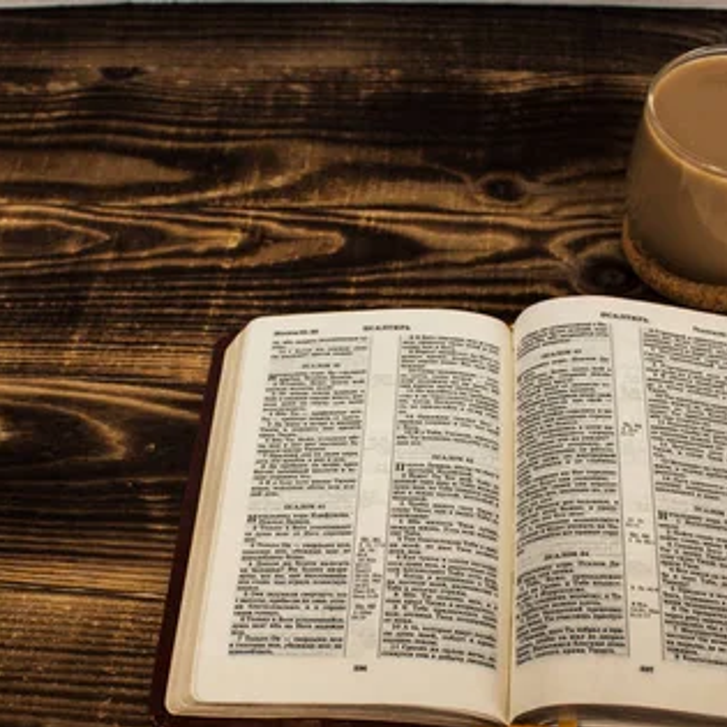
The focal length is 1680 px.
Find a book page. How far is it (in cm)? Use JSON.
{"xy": [651, 520], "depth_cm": 58.4}
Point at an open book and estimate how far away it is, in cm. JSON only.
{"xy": [529, 534], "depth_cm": 58.7}
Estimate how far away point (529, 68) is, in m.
0.767
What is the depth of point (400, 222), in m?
0.714
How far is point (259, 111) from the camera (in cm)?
76.4
